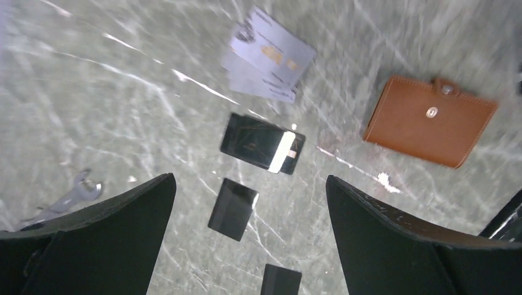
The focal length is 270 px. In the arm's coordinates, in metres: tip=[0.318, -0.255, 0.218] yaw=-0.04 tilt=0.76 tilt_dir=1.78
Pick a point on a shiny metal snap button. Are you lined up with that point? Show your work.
Shiny metal snap button: at (432, 112)
Where the gripper would land, going straight down: (290, 139)
Error right in the picture: about 0.150 m
Error up in the picture: about 0.038 m
Picture right, in the arm's axes = (cos(yaw), sin(yaw)) = (cos(-0.04), sin(-0.04)) = (0.999, -0.040)
Picture up, in the arm's axes = (-sin(yaw), cos(yaw)) = (0.040, 0.999)
Move = error right * picture right + error up * picture up = 0.150 * (0.999, -0.040) + 0.038 * (0.040, 0.999) = (0.151, 0.032) m
New position = tip + move = (0.318, -0.255) + (0.151, 0.032) = (0.469, -0.223) m
Distance to move = sqrt(0.151^2 + 0.032^2) = 0.154 m
Lined up (within 0.02 m)? 0.154 >= 0.02, so no
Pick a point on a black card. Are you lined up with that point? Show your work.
Black card: at (236, 200)
Where the gripper would land, going straight down: (290, 139)
Error right in the picture: about -0.073 m
Error up in the picture: about -0.089 m
Picture right, in the arm's axes = (cos(yaw), sin(yaw)) = (cos(-0.04), sin(-0.04)) = (0.999, -0.040)
Picture up, in the arm's axes = (-sin(yaw), cos(yaw)) = (0.040, 0.999)
Move = error right * picture right + error up * picture up = -0.073 * (0.999, -0.040) + (-0.089) * (0.040, 0.999) = (-0.076, -0.086) m
New position = tip + move = (0.318, -0.255) + (-0.076, -0.086) = (0.242, -0.341) m
Distance to move = sqrt((-0.076)^2 + (-0.086)^2) = 0.115 m
Lined up (within 0.02 m)? 0.115 >= 0.02, so no
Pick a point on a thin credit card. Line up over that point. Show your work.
Thin credit card: at (263, 43)
Where the gripper would land, going straight down: (290, 139)
Error right in the picture: about -0.035 m
Error up in the picture: about 0.117 m
Picture right, in the arm's axes = (cos(yaw), sin(yaw)) = (cos(-0.04), sin(-0.04)) = (0.999, -0.040)
Picture up, in the arm's axes = (-sin(yaw), cos(yaw)) = (0.040, 0.999)
Move = error right * picture right + error up * picture up = -0.035 * (0.999, -0.040) + 0.117 * (0.040, 0.999) = (-0.030, 0.118) m
New position = tip + move = (0.318, -0.255) + (-0.030, 0.118) = (0.288, -0.137) m
Distance to move = sqrt((-0.030)^2 + 0.118^2) = 0.122 m
Lined up before the move (within 0.02 m)? 0.122 >= 0.02, so no
